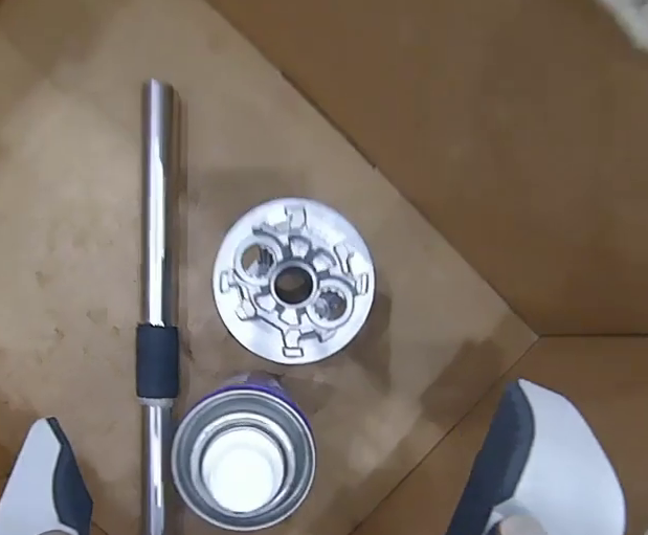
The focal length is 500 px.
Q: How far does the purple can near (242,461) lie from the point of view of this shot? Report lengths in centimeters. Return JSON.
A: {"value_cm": 17.4}
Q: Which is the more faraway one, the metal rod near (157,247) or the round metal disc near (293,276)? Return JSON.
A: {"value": "metal rod"}
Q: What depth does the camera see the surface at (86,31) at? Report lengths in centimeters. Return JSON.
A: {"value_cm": 24.1}
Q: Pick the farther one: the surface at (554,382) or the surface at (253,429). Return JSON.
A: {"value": "surface at (554,382)"}
